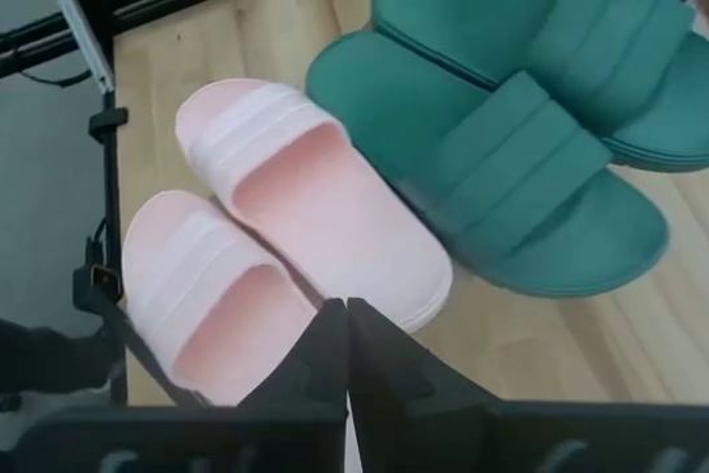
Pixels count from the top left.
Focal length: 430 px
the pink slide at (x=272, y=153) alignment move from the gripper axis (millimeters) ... 34 left and 11 up
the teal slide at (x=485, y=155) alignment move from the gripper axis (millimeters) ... 93 right and 14 up
